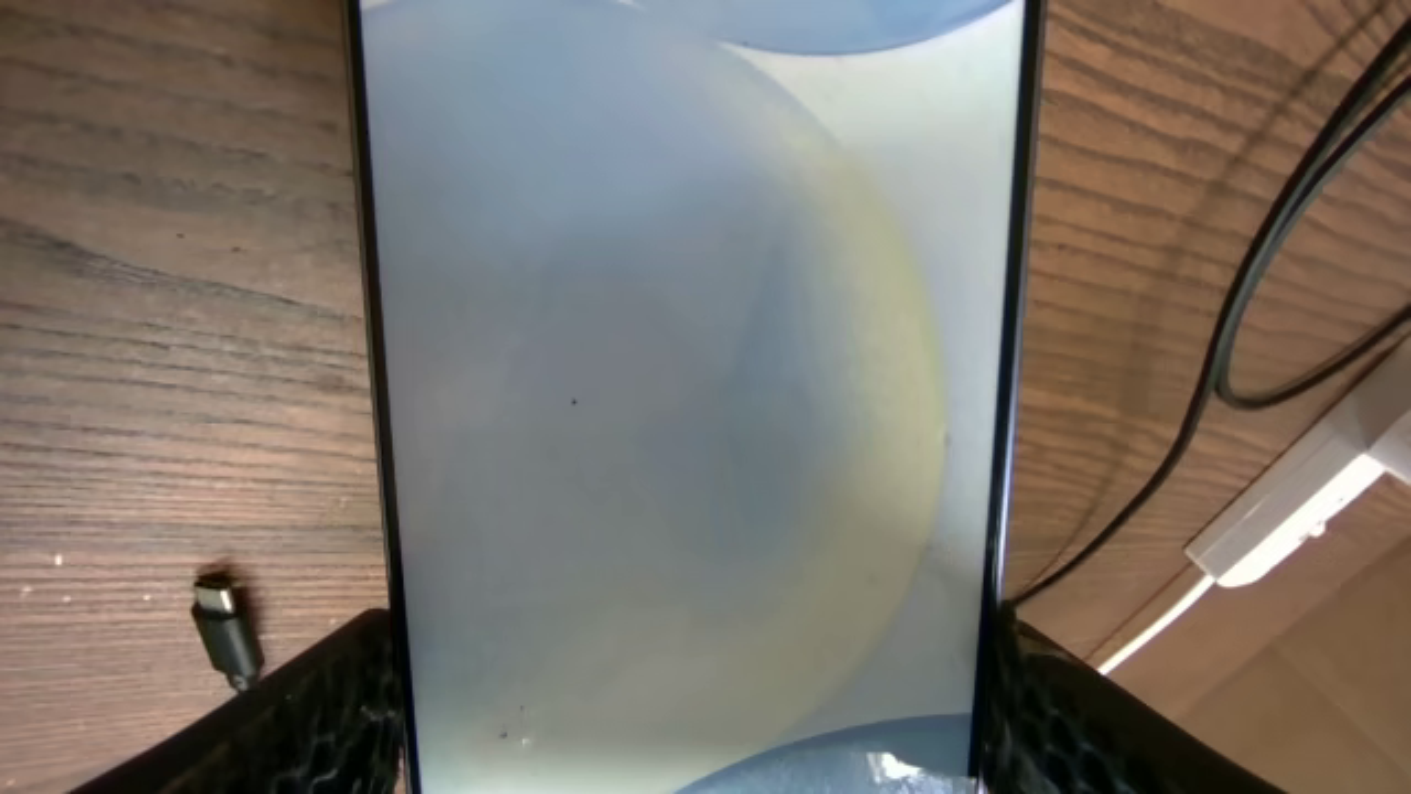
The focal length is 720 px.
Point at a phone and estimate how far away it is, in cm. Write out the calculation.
Pixel: (693, 188)
Edges: (375, 395), (1013, 395)
Size in the image = 1013 - 375 = 638 px
True size ≈ 7.2 cm
Distance from the camera = focal length * true size / size in the image = 720 * 7.2 / 638 = 8.1 cm
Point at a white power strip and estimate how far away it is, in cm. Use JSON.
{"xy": [1354, 448], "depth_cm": 35.5}
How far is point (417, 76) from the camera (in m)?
0.070
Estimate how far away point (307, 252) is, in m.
0.128
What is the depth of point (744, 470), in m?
0.082
